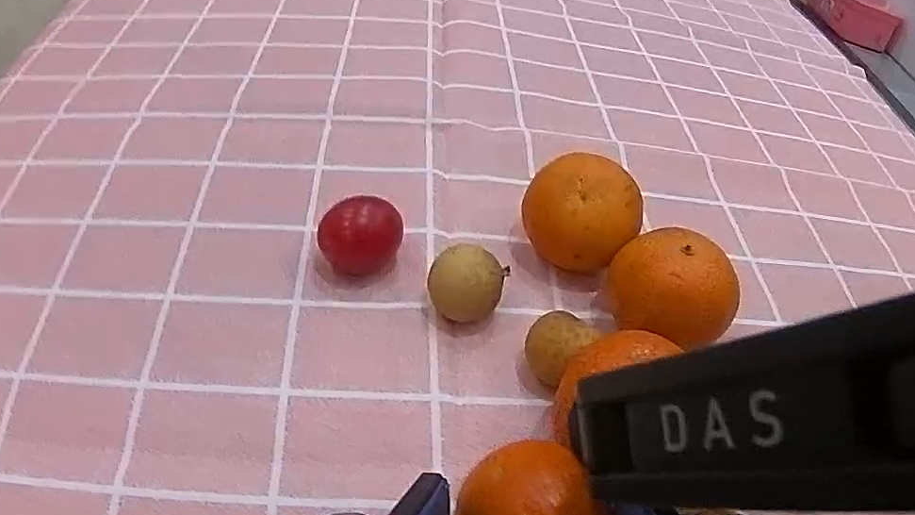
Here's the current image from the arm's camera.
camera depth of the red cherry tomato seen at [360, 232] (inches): 9.3
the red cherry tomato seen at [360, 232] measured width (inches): 1.2
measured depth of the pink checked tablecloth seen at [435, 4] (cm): 42.2
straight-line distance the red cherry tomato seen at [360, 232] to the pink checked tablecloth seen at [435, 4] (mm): 254
